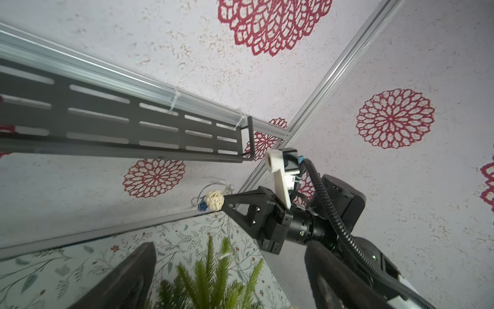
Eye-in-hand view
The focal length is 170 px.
<question>Distance of the cream ball near (x=213, y=200) from the gripper fingertips?
1: 10.6 centimetres 2: 27.7 centimetres 3: 17.1 centimetres</question>
<answer>3</answer>
